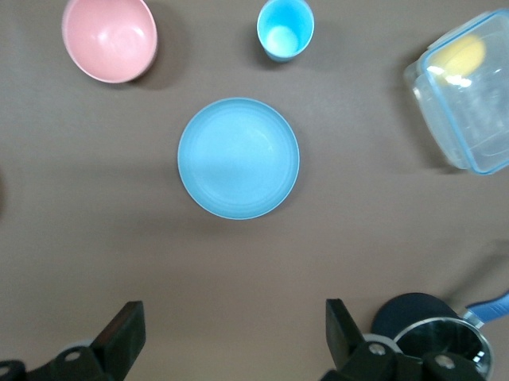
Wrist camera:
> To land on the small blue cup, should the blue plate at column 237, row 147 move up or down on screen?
Up
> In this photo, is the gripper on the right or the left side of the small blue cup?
Left
